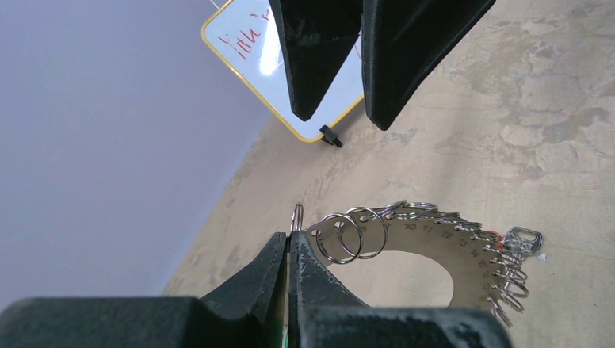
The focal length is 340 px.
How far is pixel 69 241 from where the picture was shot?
0.577 metres

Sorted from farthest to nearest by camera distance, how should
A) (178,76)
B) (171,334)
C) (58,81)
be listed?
(178,76) → (58,81) → (171,334)

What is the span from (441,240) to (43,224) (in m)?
0.644

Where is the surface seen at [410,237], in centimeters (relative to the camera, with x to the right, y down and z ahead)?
(4.5, 2.8, 14.9)

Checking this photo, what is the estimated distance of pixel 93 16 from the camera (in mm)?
655

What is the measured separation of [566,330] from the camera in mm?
201

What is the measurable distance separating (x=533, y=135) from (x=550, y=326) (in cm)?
17.5

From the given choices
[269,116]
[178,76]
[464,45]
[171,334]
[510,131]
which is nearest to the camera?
[171,334]

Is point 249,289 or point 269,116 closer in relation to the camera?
point 249,289

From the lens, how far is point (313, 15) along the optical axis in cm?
21.6

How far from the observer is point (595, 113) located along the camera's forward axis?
0.284 meters

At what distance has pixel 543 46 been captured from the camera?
1.241 ft

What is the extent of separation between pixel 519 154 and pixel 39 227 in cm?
68.7

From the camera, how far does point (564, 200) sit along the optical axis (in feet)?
0.833

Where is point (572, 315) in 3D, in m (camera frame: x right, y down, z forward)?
(0.163, 0.087, 0.205)

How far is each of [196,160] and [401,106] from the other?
26.28 inches

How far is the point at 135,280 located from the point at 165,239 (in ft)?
0.301

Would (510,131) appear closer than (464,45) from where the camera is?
Yes

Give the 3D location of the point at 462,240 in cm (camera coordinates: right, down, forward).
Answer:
(6.9, 3.0, 14.9)

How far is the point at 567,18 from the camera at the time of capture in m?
0.383

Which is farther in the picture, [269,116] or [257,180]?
[269,116]

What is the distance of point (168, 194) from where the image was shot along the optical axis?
2.313 ft

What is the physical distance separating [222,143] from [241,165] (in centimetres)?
8.0
